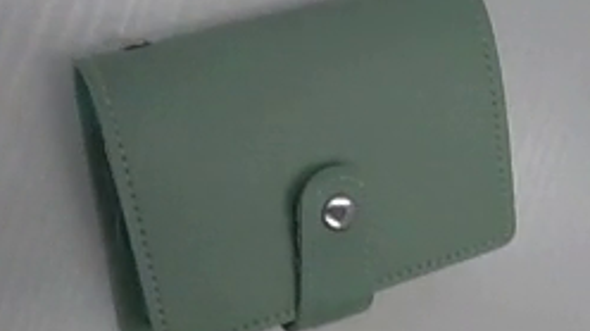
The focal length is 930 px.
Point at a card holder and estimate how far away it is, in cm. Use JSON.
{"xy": [300, 160], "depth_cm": 23.0}
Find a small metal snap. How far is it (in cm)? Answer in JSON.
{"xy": [339, 213], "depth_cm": 23.4}
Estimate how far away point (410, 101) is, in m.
0.235
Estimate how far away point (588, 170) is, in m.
0.276
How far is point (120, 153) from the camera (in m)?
0.216
